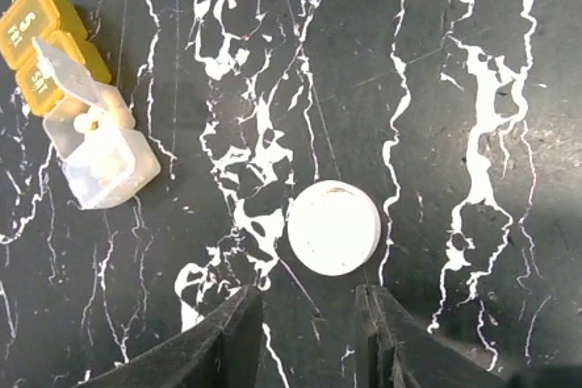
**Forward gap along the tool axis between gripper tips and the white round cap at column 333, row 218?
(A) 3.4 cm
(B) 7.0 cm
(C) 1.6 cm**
B

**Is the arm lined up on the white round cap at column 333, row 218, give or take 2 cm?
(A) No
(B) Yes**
A

